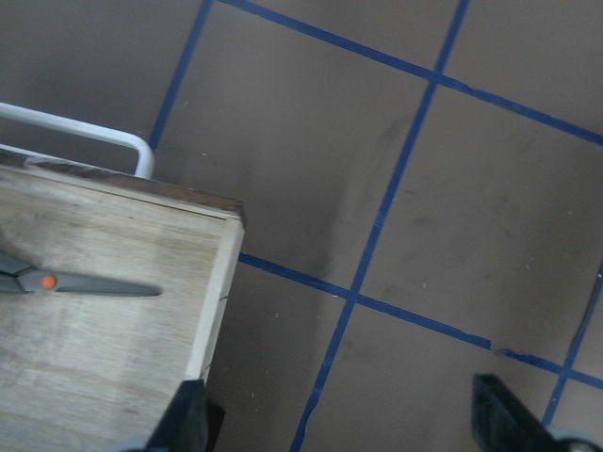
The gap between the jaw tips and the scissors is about 0.279 m.
